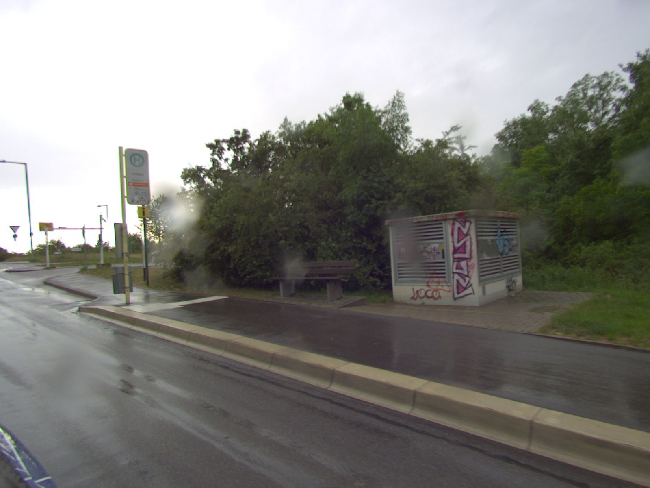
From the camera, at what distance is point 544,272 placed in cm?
1231

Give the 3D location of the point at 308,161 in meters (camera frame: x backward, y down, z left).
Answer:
(-14.58, -2.88, 0.59)

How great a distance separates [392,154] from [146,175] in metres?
6.70

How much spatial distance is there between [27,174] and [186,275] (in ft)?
96.4

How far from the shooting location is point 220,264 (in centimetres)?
1129

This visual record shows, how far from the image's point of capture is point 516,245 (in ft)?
31.9

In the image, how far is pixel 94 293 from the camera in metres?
12.1

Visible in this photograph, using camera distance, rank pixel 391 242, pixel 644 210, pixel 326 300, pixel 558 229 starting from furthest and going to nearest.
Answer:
pixel 558 229 > pixel 644 210 > pixel 391 242 > pixel 326 300

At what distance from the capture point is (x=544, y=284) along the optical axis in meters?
10.5

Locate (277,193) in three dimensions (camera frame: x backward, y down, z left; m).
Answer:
(-10.78, -1.31, 1.26)

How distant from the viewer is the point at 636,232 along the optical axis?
576 inches

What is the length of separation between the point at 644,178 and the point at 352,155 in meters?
11.0

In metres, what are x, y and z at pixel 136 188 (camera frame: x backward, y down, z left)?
(-9.95, -1.31, 4.60)

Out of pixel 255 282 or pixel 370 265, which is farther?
pixel 255 282

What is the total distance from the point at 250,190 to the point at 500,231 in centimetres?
629

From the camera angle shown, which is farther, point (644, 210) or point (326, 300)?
point (644, 210)

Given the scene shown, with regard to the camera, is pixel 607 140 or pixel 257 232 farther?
pixel 607 140

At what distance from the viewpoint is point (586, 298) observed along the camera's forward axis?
7312 millimetres

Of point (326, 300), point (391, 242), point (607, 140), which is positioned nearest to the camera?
point (326, 300)

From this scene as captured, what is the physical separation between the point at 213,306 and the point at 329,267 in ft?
11.7

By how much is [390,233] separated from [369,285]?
227cm

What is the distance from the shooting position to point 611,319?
18.5 ft

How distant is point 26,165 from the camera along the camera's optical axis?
1378 inches
